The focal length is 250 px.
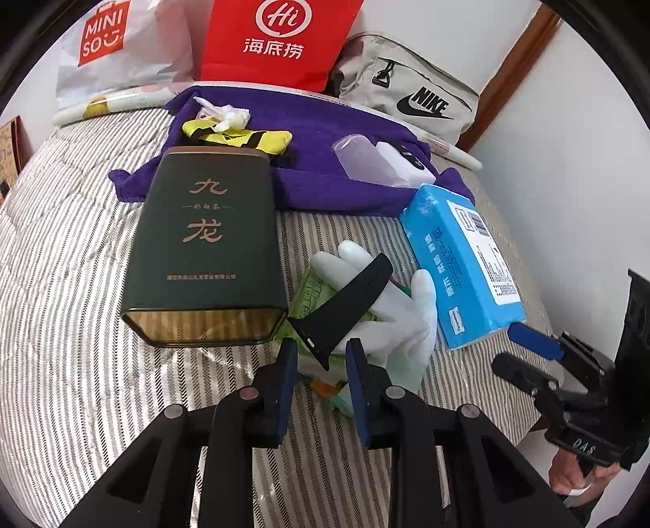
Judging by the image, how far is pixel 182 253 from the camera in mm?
99

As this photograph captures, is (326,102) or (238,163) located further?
(326,102)

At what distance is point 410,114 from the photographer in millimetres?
380

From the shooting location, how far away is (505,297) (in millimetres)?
178

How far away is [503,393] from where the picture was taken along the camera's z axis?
0.209m

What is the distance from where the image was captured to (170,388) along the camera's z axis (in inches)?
4.76

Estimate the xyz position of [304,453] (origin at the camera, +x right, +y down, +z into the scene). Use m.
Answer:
(-0.010, 0.107, 0.130)

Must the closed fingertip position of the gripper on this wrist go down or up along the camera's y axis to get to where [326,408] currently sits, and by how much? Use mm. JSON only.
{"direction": "down", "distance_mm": 48}

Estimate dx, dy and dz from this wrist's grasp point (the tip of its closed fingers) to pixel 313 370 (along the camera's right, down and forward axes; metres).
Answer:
(-0.005, 0.019, 0.014)

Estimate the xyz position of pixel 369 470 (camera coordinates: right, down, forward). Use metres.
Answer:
(0.034, 0.131, 0.135)

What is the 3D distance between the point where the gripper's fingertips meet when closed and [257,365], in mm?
47

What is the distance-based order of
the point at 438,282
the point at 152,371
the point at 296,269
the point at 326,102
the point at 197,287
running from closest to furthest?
the point at 197,287, the point at 152,371, the point at 296,269, the point at 438,282, the point at 326,102

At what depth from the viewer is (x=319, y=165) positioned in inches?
10.22

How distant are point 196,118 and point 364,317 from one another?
273 millimetres

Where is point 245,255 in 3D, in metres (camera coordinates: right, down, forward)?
(-0.035, -0.012, 0.110)

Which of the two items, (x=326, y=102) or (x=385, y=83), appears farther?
(x=385, y=83)

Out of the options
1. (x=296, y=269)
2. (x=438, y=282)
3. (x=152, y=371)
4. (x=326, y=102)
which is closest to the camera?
(x=152, y=371)

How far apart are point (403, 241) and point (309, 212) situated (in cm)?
10.5

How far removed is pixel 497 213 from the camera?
17.57 inches

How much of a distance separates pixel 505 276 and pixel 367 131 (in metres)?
0.291

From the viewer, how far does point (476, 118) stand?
52.1 cm

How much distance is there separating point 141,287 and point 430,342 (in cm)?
19.8

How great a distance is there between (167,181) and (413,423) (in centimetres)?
16.2

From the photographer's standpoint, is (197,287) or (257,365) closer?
(197,287)

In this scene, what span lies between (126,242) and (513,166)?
81.7 centimetres

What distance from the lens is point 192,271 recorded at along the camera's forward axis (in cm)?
9.7

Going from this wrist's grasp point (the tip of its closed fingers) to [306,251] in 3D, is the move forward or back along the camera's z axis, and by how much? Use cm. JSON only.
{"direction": "forward", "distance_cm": 7.4}
